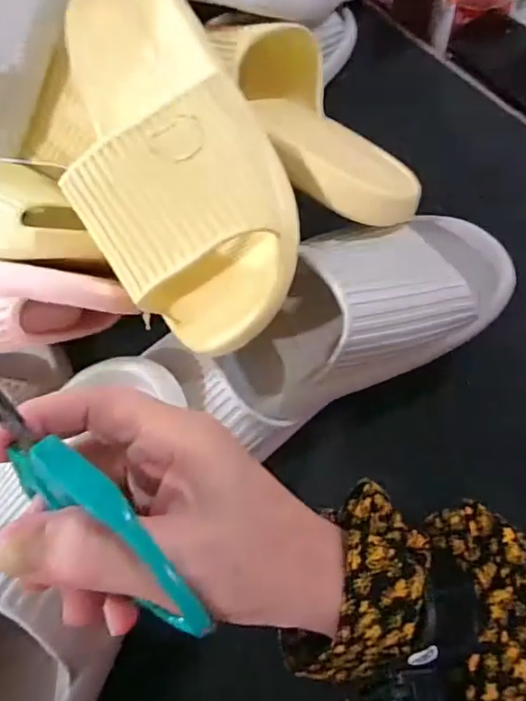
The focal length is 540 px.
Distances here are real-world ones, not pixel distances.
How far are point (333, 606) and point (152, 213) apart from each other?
0.654 feet

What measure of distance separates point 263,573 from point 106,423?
0.076m

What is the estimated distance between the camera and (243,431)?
0.306 meters

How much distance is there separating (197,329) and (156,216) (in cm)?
6.8

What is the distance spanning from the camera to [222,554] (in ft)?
0.621

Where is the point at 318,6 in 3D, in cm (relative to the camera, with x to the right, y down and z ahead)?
(4.4, -26.4, 38.9)

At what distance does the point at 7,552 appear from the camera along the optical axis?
18.1 centimetres

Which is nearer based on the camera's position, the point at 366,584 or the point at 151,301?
the point at 366,584

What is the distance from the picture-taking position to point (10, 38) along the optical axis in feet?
1.170

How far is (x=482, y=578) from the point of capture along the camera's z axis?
25.2cm

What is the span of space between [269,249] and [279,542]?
154 millimetres

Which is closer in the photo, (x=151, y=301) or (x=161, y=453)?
(x=161, y=453)

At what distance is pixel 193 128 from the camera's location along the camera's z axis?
27.4cm

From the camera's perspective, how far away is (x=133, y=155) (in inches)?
10.77

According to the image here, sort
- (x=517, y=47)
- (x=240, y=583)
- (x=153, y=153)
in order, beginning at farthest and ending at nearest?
(x=517, y=47) > (x=153, y=153) > (x=240, y=583)

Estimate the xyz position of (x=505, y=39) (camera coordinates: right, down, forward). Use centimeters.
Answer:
(25.1, -32.4, 49.9)

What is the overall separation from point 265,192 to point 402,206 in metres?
0.095

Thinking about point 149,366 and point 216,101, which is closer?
point 216,101

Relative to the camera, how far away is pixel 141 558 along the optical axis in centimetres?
17.8

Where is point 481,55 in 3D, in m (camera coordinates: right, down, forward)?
(0.232, -0.315, 0.517)

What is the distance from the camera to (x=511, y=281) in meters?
0.313

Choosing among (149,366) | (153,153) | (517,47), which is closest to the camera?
(153,153)
